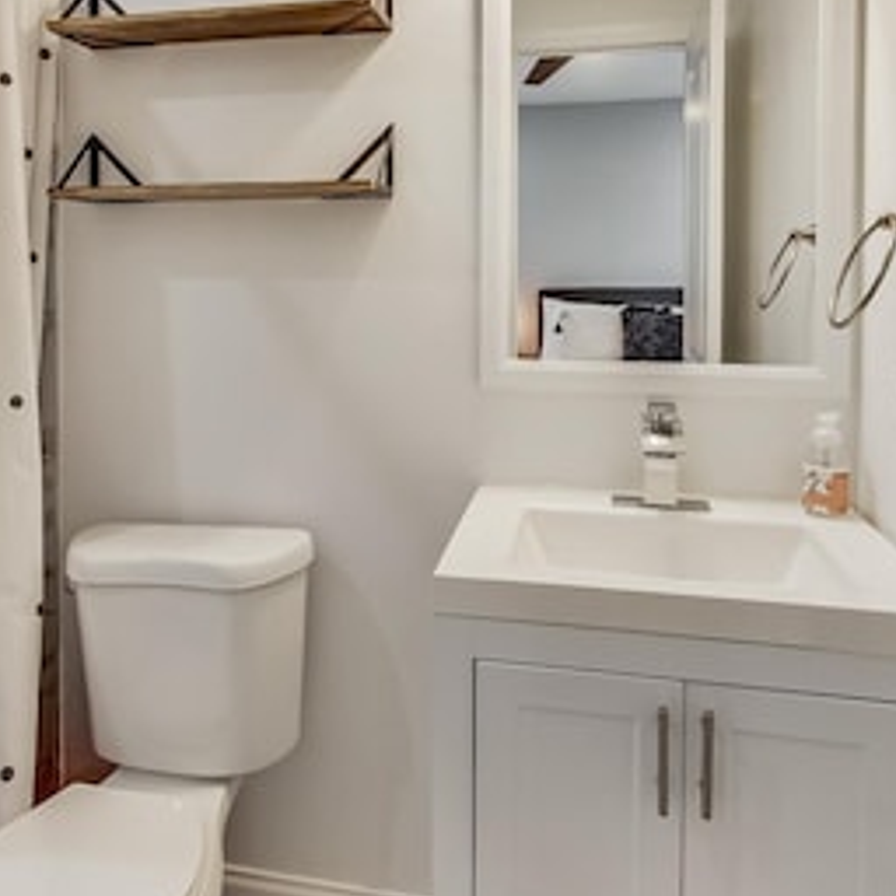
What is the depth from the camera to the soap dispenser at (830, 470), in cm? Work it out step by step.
Edges: (826, 411), (826, 517)
Physical size across the view ≈ 17.4 cm
Size in the image = 517 - 411 = 106 px
Focal length ≈ 940 px
Distance = focal length × physical size / size in the image = 940 × 17.4 / 106 = 154.3 cm
